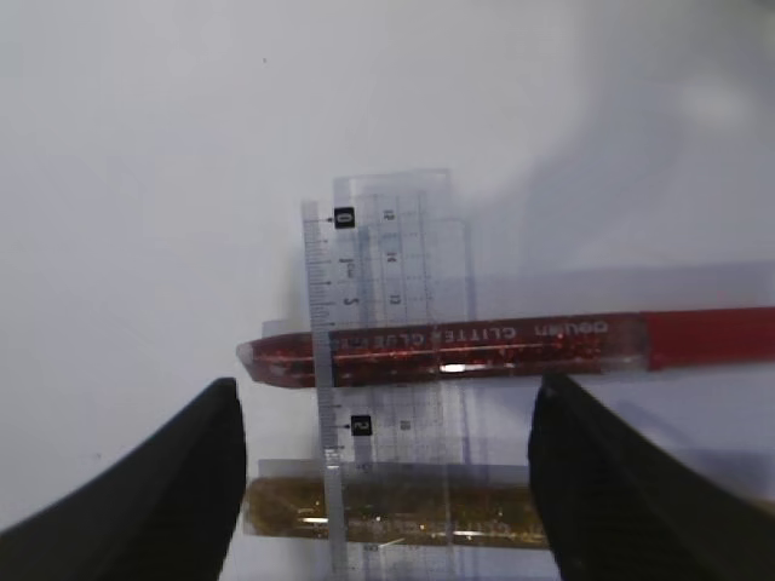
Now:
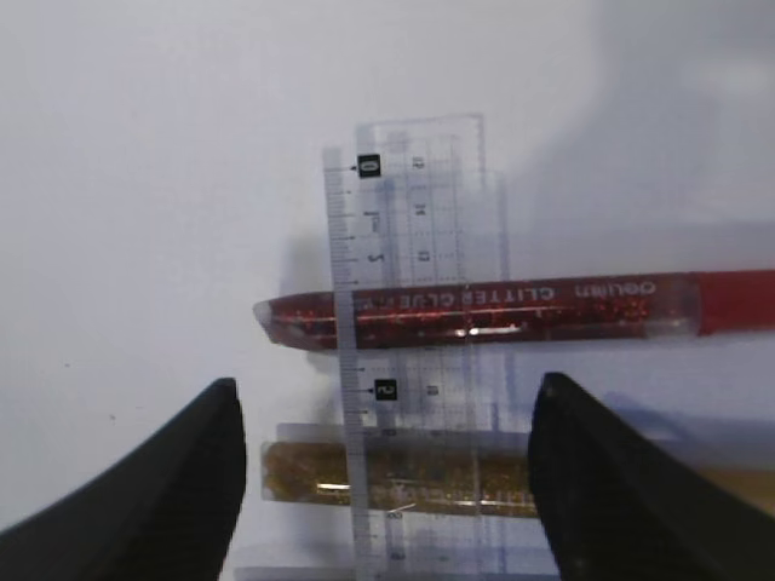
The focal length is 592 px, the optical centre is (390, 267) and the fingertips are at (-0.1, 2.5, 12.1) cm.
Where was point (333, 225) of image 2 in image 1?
[311, 271]
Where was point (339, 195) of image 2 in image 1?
[317, 244]
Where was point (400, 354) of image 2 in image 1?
[374, 391]
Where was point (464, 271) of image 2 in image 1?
[433, 313]
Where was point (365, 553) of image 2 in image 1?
out of view
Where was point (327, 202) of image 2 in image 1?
[306, 250]
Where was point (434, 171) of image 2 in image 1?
[403, 222]
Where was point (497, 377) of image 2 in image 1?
[465, 411]
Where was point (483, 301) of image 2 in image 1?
[451, 341]
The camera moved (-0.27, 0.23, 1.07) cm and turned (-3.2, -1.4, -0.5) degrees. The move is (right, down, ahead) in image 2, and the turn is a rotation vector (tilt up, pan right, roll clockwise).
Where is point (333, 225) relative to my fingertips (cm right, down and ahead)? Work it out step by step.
Same point in image 1: (311, 271)
Lens distortion: small
With the camera's turn undone = (311, 271) rotated by (3.2, 1.4, 0.5) degrees = (326, 237)
Shift in y = 237 - 225 = 12 px
Pixels from centre = 237 - 267 = -30 px
Depth = (focal length * move down - pixels from centre * move ahead) / shift = (592 * 0.23 - (-30) * 1.07) / 12 = (136.16 - (-32.1)) / 12 = 168.26 / 12 = 14.0 cm
Right of the camera = (x - centre x) * depth / focal length = (333 - 390) * 14.0 / 592 = -1.3 cm
Down from the camera = (y - centre y) * depth / focal length = (225 - 267) * 14.0 / 592 = -1.0 cm
Offset = (right, down, depth) - fingertips = (-1.3, -1.0, 14.0) - (-0.1, 2.5, 12.1) = (-1.2, -3.5, 1.9) cm
Between the fingers? no
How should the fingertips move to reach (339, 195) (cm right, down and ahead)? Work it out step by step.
Same point in image 1: (317, 244)
Lens distortion: small
With the camera's turn undone = (317, 244) rotated by (3.2, 1.4, 0.5) degrees = (332, 210)
Shift in y = 210 - 195 = 15 px
Pixels from centre = 210 - 267 = -57 px
Depth = (focal length * move down - pixels from centre * move ahead) / shift = (592 * 0.23 - (-57) * 1.07) / 15 = (136.16 - (-60.99)) / 15 = 197.15 / 15 = 13.1 cm
Right of the camera = (x - centre x) * depth / focal length = (339 - 390) * 13.1 / 592 = -1.1 cm
Down from the camera = (y - centre y) * depth / focal length = (195 - 267) * 13.1 / 592 = -1.6 cm
Offset = (right, down, depth) - fingertips = (-1.1, -1.6, 13.1) - (-0.1, 2.5, 12.1) = (-1.0, -4.1, 1.0) cm
Between the fingers? no
